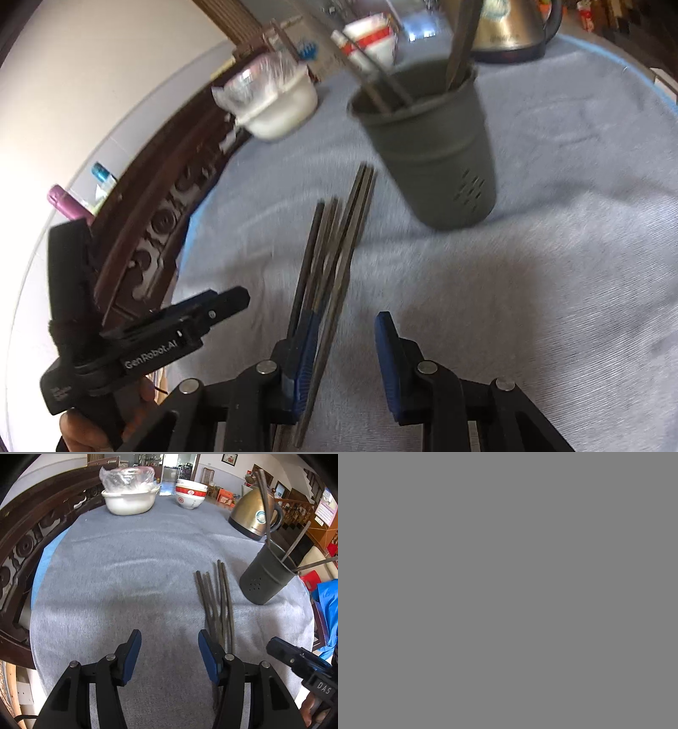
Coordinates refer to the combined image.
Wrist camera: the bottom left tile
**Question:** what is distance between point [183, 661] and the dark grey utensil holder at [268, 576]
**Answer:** 17.7 cm

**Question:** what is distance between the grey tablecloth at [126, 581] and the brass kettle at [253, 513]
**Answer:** 44.6 cm

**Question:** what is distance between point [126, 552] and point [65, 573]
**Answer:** 13.0 cm

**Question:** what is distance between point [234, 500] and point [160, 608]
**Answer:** 453.6 cm

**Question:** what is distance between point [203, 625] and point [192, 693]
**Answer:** 9.3 cm

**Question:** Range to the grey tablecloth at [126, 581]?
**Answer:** 19.5 cm

